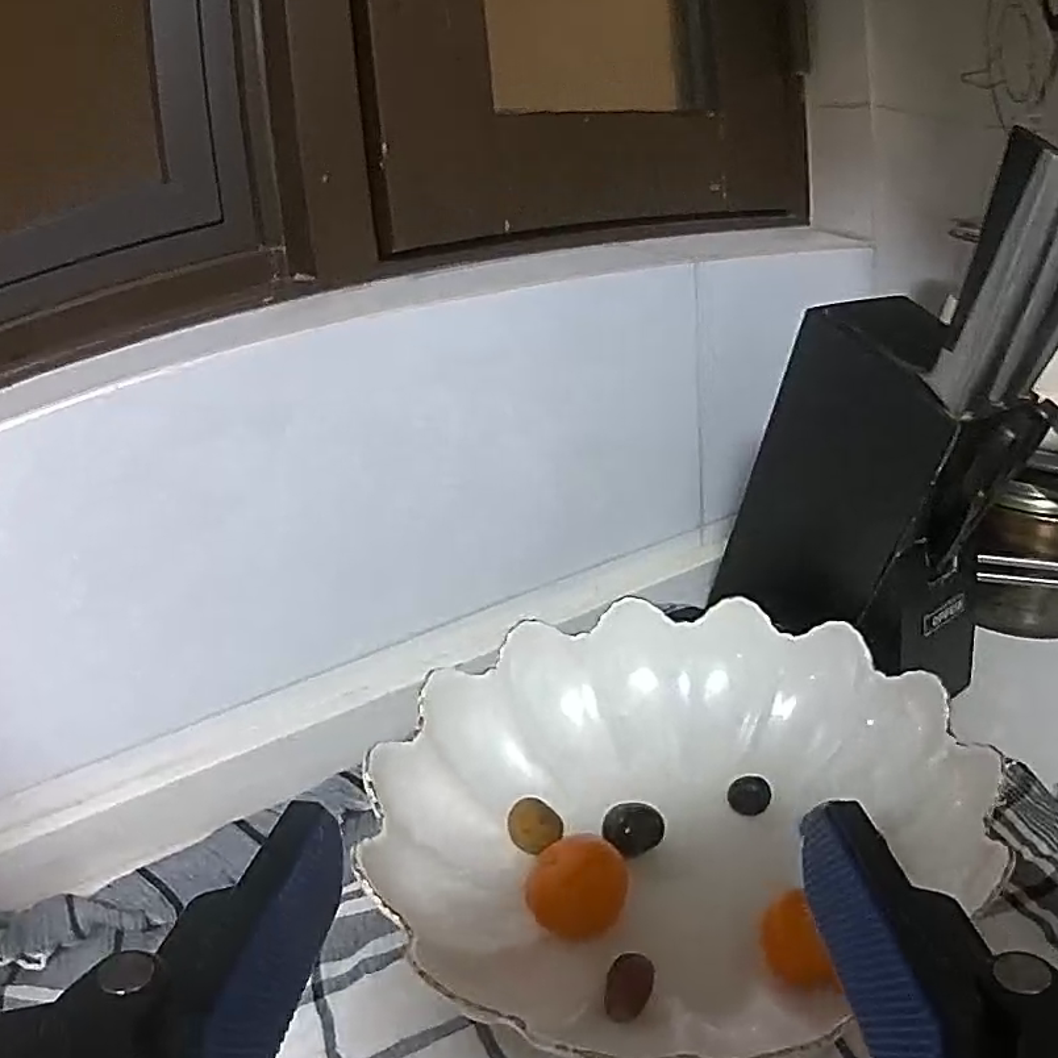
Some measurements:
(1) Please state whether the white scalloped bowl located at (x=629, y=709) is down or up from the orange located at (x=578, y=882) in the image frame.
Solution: up
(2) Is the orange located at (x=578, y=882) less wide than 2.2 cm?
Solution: nope
